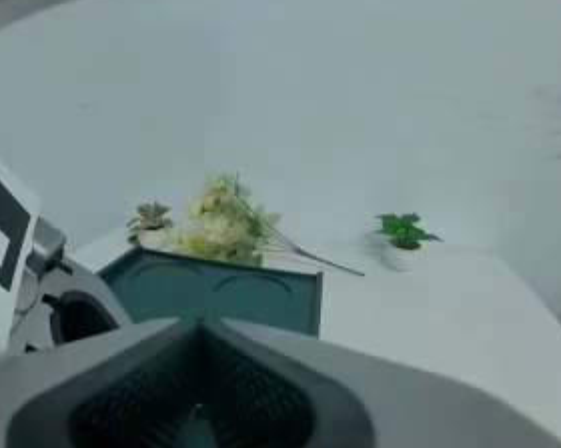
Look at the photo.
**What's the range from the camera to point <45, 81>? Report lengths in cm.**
57.6 cm.

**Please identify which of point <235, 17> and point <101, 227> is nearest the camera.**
Point <235, 17>.

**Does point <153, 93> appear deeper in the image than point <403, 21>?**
Yep.

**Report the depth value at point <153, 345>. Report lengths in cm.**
8.7 cm.

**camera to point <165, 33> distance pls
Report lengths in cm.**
50.4 cm.

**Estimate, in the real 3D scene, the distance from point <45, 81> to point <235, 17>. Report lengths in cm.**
54.4 cm.

